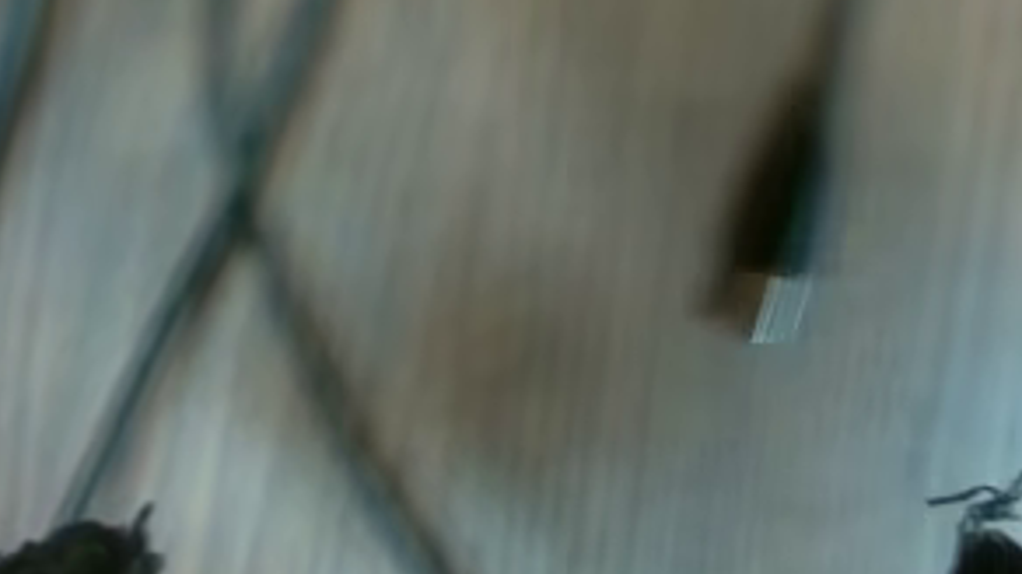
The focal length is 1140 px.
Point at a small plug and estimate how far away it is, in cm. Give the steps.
Position in the image: (764, 278)
Edge pixels: (749, 341), (811, 82)
Size in pixels = √((811 - 749)² + (341 - 82)²) = 266 px
Physical size ≈ 5.1 cm
Distance = focal length · physical size / size in pixels = 1140 · 5.1 / 266 = 21.9 cm
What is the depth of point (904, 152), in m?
0.220
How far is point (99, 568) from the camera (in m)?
0.084
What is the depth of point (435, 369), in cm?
21.5
